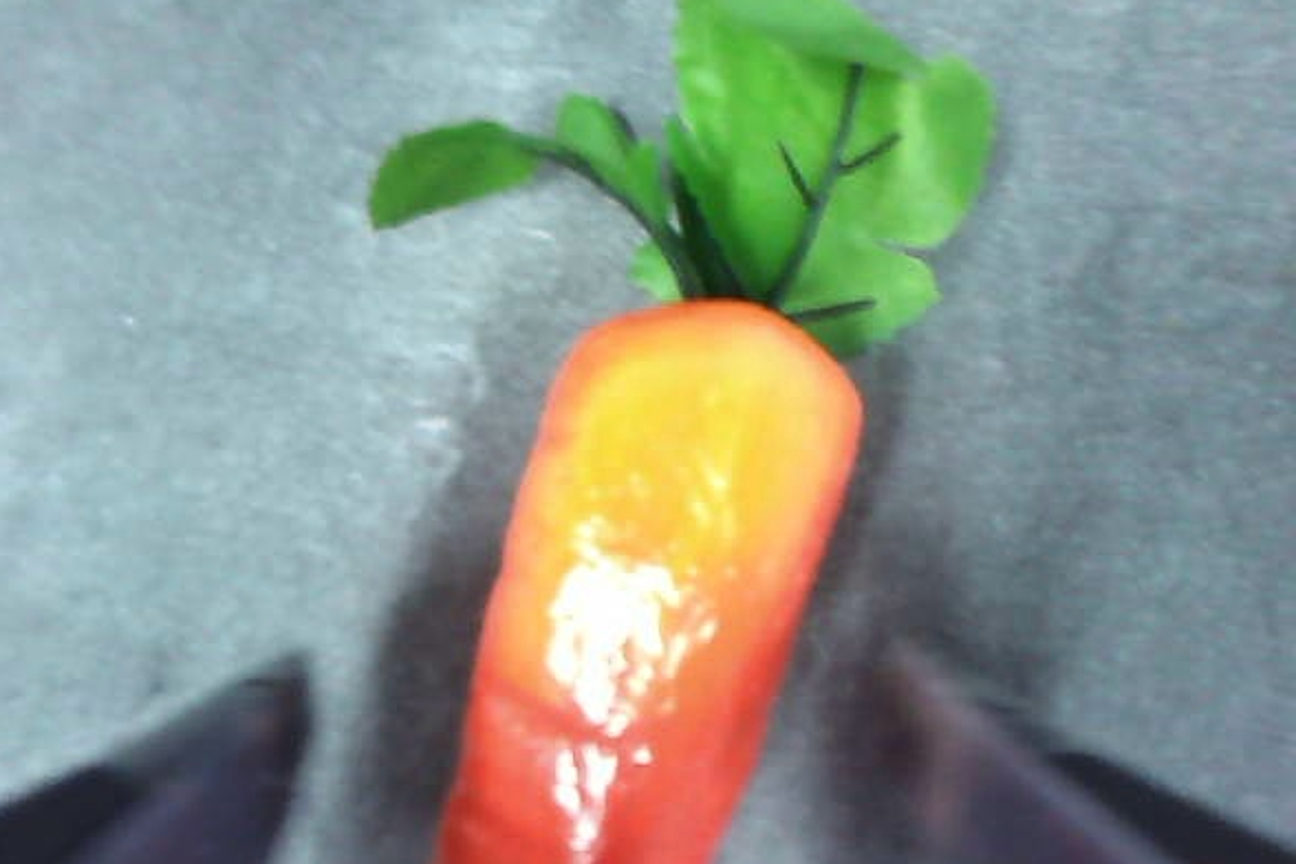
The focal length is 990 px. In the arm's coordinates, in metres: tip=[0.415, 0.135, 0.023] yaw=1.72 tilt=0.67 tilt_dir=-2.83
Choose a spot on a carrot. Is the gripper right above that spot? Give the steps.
Carrot: at (690, 461)
Going straight down, the gripper lands at: (607, 673)
Error right in the image ≈ 0.012 m
Error up in the image ≈ 0.019 m
Image right, in the arm's axes = (cos(yaw), sin(yaw)) = (cos(1.72), sin(1.72)) = (-0.149, 0.989)
Image up, in the arm's axes = (-sin(yaw), cos(yaw)) = (-0.989, -0.149)
Move = error right · image right + error up · image up = 0.012 · (-0.149, 0.989) + 0.019 · (-0.989, -0.149) = (-0.021, 0.009) m
Target = tip + move = (0.415, 0.135) + (-0.021, 0.009) = (0.394, 0.144) m
Distance to move = √((-0.021)² + 0.009²) = 0.023 m
Lined up (within 0.02 m)? 0.023 ≥ 0.02, so no
